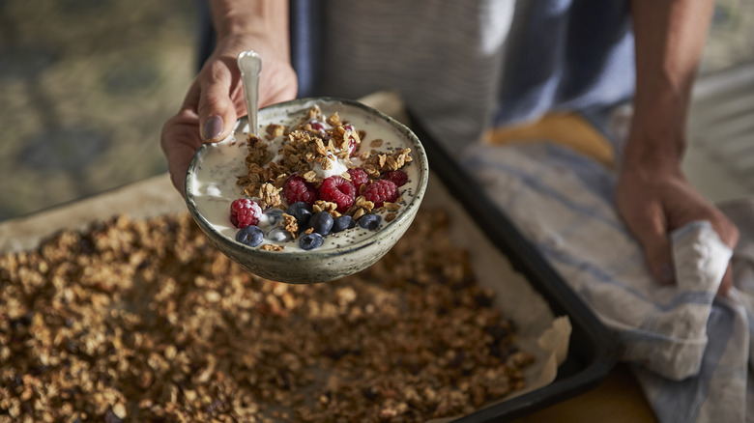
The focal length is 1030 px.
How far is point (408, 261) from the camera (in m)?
0.876
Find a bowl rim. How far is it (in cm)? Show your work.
Position in the image: (331, 251)
Edges: (191, 212), (427, 162)
Apparent size = √((427 − 191)² + (212 − 162)²) = 241 px
True size ≈ 14.9 cm
Distance from the camera = focal length × true size ÷ apparent size = 1030 × 14.9 ÷ 241 = 63.7 cm
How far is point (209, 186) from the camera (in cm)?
65.8
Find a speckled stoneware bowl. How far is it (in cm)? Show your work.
Position in the image: (301, 258)
Edges: (194, 219), (426, 183)
Apparent size = √((426 − 194)² + (219 − 183)²) = 235 px
True size ≈ 14.2 cm
Distance from the camera = focal length × true size ÷ apparent size = 1030 × 14.2 ÷ 235 = 62.2 cm
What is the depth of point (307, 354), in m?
0.798
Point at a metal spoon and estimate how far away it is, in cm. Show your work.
Position in the image: (250, 85)
Edges: (248, 50), (254, 134)
Apparent size = √((254 − 248)² + (134 − 50)²) = 84 px
True size ≈ 5.6 cm
Distance from the camera = focal length × true size ÷ apparent size = 1030 × 5.6 ÷ 84 = 68.7 cm
